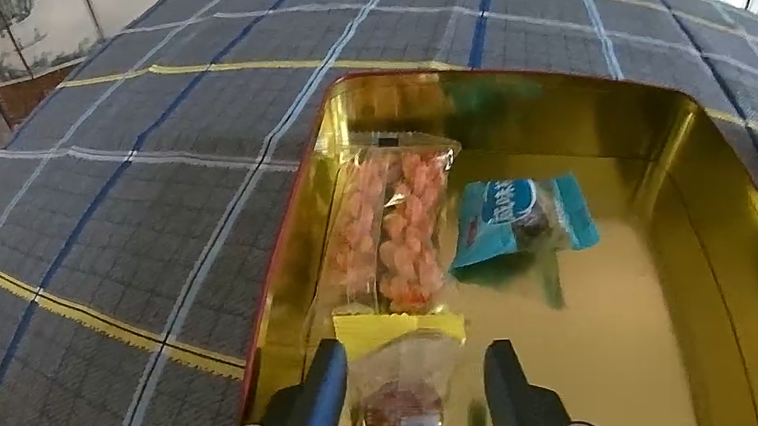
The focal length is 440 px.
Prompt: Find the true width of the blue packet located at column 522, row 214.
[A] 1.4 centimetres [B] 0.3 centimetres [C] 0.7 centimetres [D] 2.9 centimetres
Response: D

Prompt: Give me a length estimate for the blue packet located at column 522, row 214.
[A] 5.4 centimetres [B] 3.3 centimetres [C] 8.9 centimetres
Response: A

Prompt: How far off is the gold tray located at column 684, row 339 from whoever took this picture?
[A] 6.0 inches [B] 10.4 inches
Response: A

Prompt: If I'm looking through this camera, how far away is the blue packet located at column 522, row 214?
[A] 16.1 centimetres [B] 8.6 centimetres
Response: A

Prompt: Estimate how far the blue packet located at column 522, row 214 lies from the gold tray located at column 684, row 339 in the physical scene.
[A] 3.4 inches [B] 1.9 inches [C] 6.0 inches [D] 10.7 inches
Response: A

